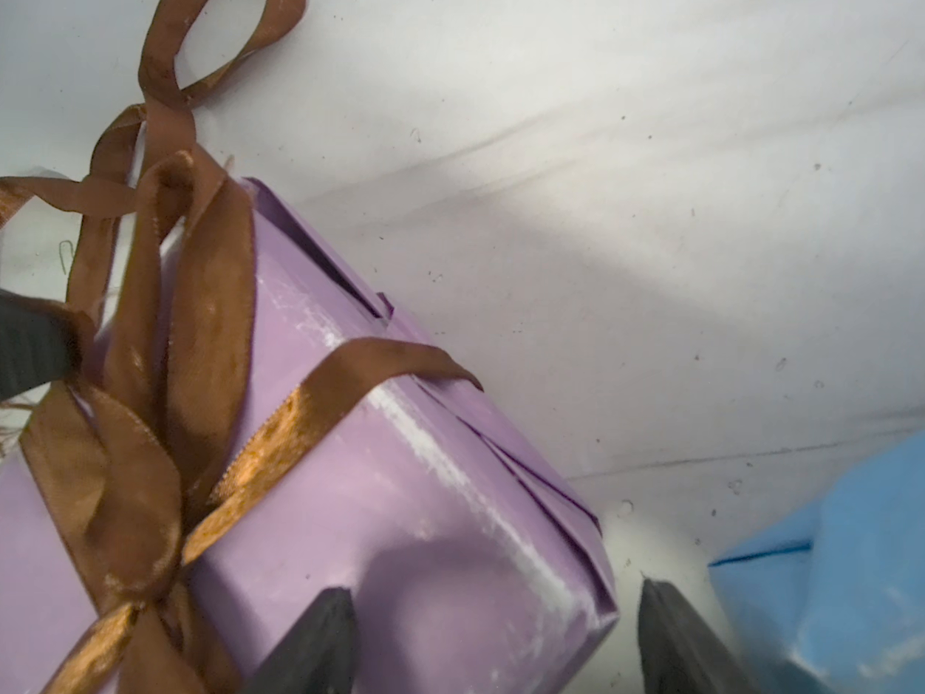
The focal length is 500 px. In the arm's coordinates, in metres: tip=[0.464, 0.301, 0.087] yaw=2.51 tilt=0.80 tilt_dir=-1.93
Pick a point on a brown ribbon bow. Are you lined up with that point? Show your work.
Brown ribbon bow: pixel (137, 480)
Spot straight below the gripper: (495, 614)
Offset right in the picture ≈ -0.077 m
Offset up in the picture ≈ 0.022 m
Picture right, in the arm's axes = (cos(yaw), sin(yaw)) = (cos(2.51), sin(2.51)) = (-0.807, 0.590)
Picture up, in the arm's axes = (-sin(yaw), cos(yaw)) = (-0.590, -0.807)
Move = offset right * picture right + offset up * picture up = -0.077 * (-0.807, 0.590) + 0.022 * (-0.590, -0.807) = (0.049, -0.063) m
Target = tip + move = (0.464, 0.301) + (0.049, -0.063) = (0.513, 0.238) m
Distance to move = sqrt(0.049^2 + (-0.063)^2) = 0.080 m
Lined up (within 0.02 m)? 0.080 >= 0.02, so no
